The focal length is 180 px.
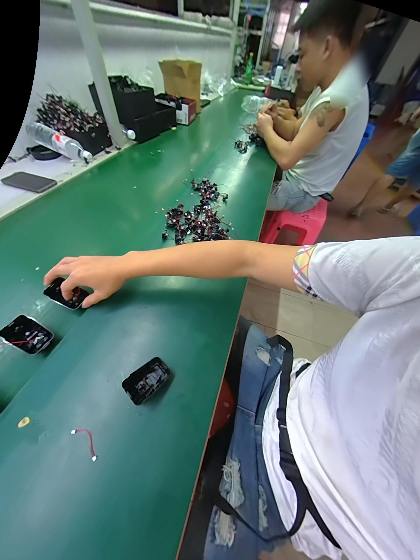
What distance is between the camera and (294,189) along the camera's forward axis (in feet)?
3.286

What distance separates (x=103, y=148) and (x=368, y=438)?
3.702 feet

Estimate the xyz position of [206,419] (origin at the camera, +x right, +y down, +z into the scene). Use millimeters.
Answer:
(-5, 224, 285)

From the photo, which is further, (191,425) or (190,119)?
(190,119)

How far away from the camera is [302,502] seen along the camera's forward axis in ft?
0.958

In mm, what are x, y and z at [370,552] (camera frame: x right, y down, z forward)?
(185, 315, 205)

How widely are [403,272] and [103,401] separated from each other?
0.425m

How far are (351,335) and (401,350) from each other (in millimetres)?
42

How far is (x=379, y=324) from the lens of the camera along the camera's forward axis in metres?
0.193

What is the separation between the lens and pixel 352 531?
0.219 m

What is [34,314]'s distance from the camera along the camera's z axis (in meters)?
0.350

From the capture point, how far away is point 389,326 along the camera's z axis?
0.610 ft

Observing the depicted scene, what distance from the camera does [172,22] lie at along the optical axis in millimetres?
1248

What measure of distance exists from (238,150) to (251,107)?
84.2cm

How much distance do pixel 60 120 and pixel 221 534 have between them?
124.8 centimetres

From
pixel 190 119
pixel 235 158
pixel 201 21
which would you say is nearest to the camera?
pixel 235 158

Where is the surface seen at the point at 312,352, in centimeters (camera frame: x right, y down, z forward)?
(63.3, 44.4, 109.1)

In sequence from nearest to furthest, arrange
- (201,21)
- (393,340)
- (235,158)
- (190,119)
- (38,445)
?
1. (393,340)
2. (38,445)
3. (235,158)
4. (190,119)
5. (201,21)

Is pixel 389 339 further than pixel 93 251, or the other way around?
pixel 93 251

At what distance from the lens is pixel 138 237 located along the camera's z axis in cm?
112.8

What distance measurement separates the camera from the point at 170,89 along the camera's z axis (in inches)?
47.57

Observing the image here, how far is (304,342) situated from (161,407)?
1092mm

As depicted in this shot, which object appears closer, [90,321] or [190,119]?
[90,321]
